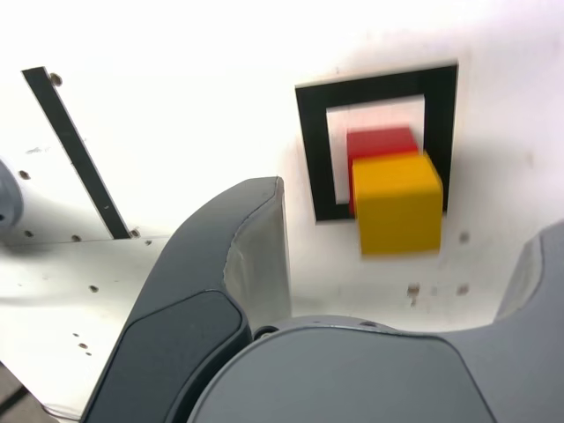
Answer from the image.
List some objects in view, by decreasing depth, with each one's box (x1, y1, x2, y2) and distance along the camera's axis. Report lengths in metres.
red cube: [346, 127, 419, 214], 0.210 m
yellow cube: [352, 153, 442, 255], 0.167 m

